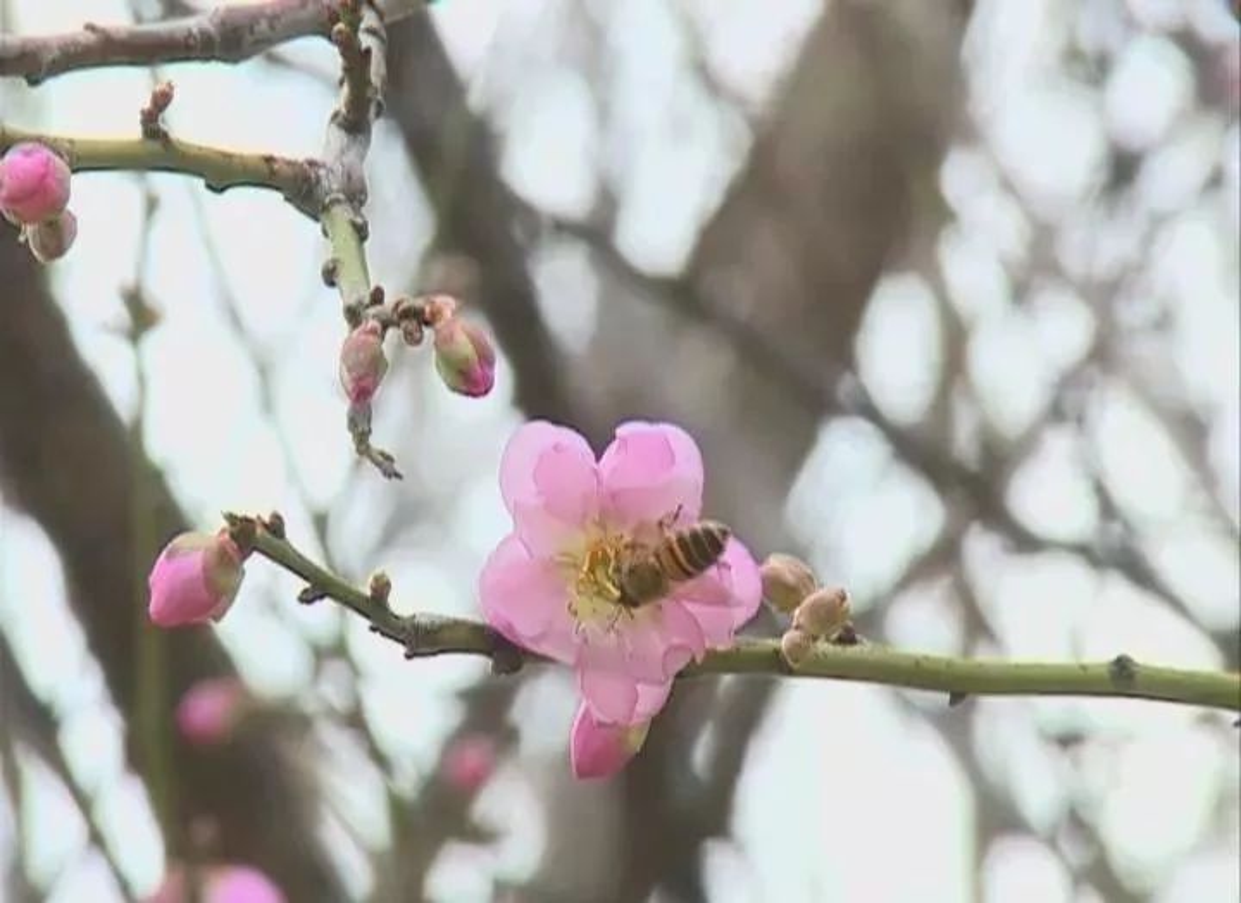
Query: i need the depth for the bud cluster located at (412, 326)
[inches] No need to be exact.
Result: About 11 inches.
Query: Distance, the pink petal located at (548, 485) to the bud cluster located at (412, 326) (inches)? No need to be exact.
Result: About 1 inch.
